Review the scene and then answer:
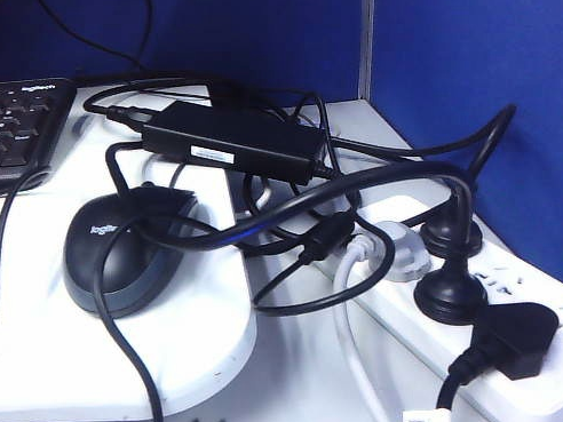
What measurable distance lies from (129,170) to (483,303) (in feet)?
0.849

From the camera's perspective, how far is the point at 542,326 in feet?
0.851

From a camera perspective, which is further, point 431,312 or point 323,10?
point 323,10

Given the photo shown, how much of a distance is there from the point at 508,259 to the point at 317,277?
0.122m

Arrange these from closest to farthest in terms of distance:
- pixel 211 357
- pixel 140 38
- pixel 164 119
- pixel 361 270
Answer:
pixel 211 357 → pixel 361 270 → pixel 164 119 → pixel 140 38

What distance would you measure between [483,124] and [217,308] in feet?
0.859

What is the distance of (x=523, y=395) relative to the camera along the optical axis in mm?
246

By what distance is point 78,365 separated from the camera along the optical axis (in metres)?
0.225

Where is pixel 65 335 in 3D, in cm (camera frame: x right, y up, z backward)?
(-10.2, -5.9, -24.0)

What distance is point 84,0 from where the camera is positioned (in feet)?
1.823

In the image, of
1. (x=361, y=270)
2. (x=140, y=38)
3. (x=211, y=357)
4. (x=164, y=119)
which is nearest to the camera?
(x=211, y=357)

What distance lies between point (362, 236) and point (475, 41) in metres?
0.196

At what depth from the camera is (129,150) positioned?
15.26 inches

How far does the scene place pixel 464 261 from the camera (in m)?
0.285

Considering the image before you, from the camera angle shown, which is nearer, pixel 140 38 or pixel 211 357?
pixel 211 357

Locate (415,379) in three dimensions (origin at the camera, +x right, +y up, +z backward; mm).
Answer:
(74, -93, -289)

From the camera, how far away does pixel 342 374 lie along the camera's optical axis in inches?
11.52

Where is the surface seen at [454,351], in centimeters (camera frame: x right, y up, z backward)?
(8.8, -7.2, -26.9)

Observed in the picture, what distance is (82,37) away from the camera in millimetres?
573

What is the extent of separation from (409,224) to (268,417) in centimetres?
15.3

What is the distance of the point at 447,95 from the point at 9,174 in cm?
35.3

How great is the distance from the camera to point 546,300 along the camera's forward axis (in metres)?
0.298

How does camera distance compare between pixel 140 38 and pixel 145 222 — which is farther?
pixel 140 38
